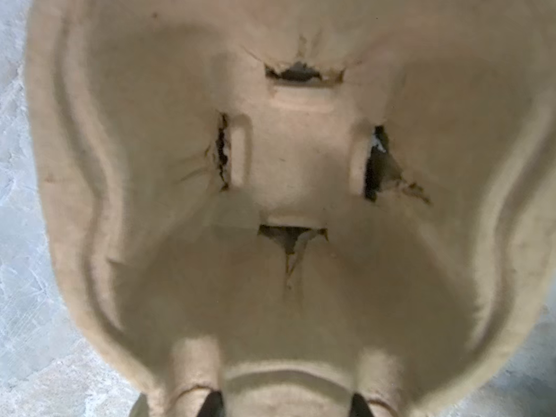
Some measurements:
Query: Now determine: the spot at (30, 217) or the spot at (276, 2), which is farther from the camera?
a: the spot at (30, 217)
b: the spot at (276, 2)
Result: a
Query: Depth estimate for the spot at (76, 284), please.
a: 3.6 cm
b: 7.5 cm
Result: b
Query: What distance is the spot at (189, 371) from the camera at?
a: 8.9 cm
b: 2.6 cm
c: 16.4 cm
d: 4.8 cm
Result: a
